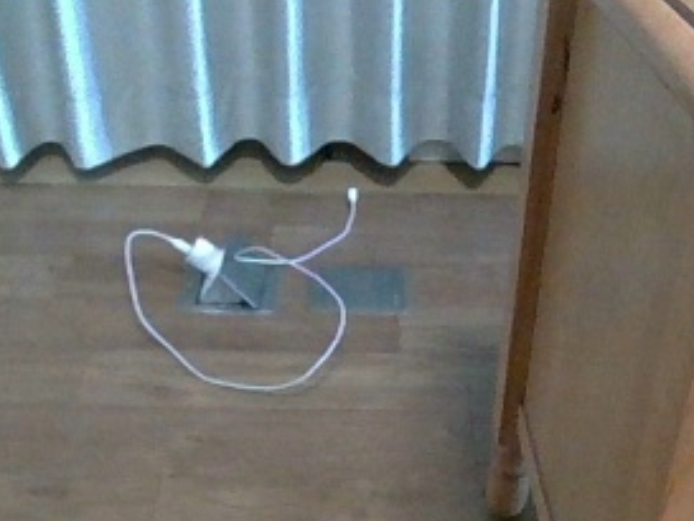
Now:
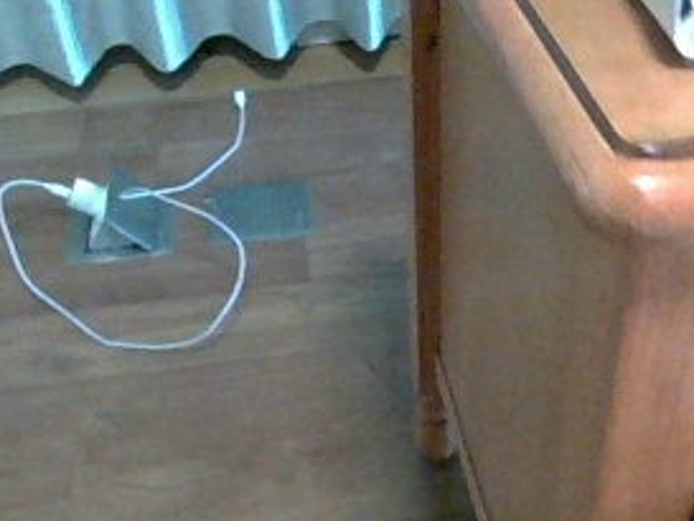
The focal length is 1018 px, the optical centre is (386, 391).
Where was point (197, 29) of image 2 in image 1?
[321, 132]
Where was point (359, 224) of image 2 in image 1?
[451, 312]
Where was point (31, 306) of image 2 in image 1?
[140, 341]
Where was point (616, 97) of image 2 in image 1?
out of view
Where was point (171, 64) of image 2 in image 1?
[294, 159]
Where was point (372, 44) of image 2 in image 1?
[480, 163]
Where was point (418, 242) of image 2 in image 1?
[518, 291]
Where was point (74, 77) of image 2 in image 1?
[206, 159]
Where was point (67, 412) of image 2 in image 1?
[162, 433]
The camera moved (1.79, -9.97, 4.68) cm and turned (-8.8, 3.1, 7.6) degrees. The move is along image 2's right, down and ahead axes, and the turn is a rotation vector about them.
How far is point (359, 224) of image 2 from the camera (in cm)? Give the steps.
In image 1: (451, 312)
Lens distortion: small
Corrected for the turn = (451, 312) rotated by (8.8, -3.1, -7.6) degrees = (375, 148)
Shift in y = 148 − 224 = -76 px
Pixels from centre = 148 − 391 = -243 px
Depth = (focal length × move down − pixels from centre × move ahead) / shift = (1018 × (-9.97) − (-243) × 4.68) / (-76) = (-10149.46 − (-1137.24)) / (-76) = -9012.22 / (-76) = 118.6 cm
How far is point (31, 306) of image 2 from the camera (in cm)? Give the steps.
In image 1: (140, 341)
Lens distortion: small
Corrected for the turn = (140, 341) rotated by (8.8, -3.1, -7.6) degrees = (61, 218)
Shift in y = 218 − 306 = -88 px
Pixels from centre = 218 − 391 = -173 px
Depth = (focal length × move down − pixels from centre × move ahead) / shift = (1018 × (-9.97) − (-173) × 4.68) / (-88) = (-10149.46 − (-809.64)) / (-88) = -9339.82 / (-88) = 106.1 cm
